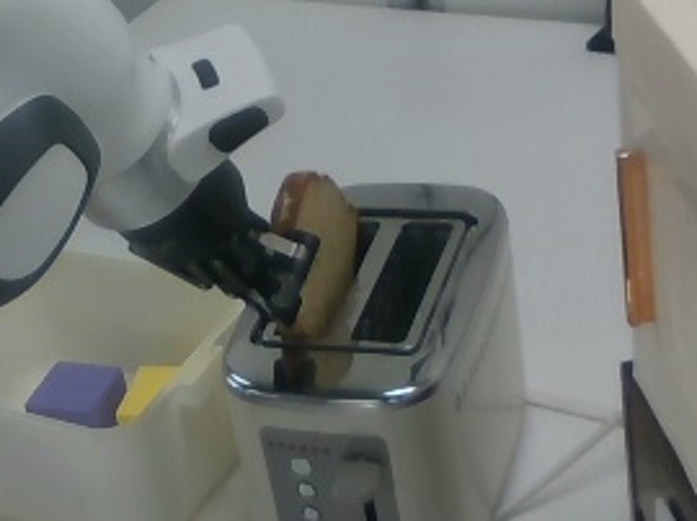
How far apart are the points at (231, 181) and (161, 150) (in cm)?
7.7
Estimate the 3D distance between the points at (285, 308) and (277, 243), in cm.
8.6
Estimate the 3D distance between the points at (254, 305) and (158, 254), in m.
0.124
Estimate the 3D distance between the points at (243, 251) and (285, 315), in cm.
10.0
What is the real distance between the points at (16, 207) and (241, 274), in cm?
22.8
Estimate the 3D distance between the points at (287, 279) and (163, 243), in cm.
8.6
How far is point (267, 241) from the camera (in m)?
0.894
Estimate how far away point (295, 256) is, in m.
0.892
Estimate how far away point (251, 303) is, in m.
0.976
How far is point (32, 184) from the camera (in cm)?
72.7
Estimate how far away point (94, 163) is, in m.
0.761
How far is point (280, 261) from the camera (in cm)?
90.5
